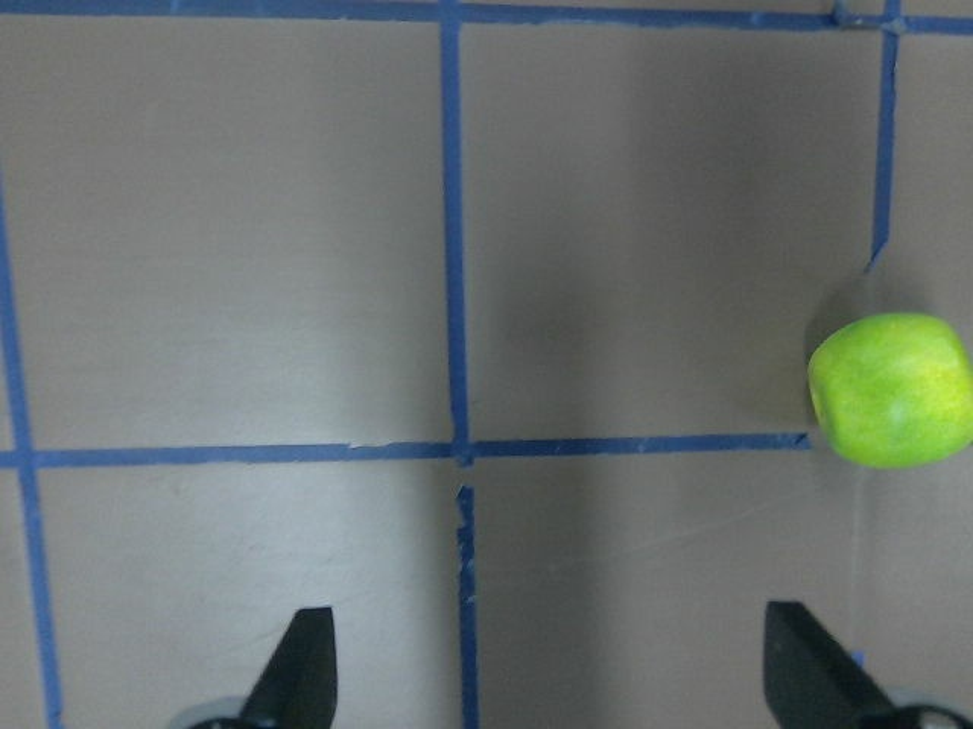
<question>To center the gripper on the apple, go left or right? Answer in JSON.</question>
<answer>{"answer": "right"}</answer>
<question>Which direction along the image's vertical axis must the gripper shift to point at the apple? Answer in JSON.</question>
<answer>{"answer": "up"}</answer>
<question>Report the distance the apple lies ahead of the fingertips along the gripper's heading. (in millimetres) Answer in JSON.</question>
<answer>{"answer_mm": 216}</answer>
